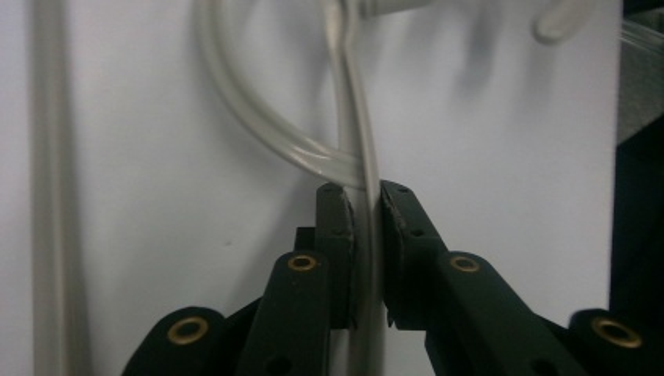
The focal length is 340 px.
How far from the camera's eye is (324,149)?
10.4 centimetres

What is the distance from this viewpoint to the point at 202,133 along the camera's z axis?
0.11 m

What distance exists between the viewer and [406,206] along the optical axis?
0.09 metres

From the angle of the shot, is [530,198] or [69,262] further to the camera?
[530,198]

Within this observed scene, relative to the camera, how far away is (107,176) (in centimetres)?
11.7

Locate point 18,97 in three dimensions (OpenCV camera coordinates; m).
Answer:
(-0.107, -0.031, 0.115)

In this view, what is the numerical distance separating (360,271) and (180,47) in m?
0.11

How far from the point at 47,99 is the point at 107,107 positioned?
18 millimetres

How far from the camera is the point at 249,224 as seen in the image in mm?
100

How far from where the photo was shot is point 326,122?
0.13 metres

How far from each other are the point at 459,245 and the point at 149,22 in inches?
5.86

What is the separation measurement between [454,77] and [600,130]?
0.07 metres

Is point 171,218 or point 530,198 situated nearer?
point 171,218

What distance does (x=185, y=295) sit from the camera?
100 millimetres

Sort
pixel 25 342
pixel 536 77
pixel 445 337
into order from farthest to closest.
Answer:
pixel 536 77, pixel 25 342, pixel 445 337

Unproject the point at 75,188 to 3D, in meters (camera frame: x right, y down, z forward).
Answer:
(-0.086, 0.000, 0.114)

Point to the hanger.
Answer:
(360, 166)

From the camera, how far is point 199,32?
11.7 cm
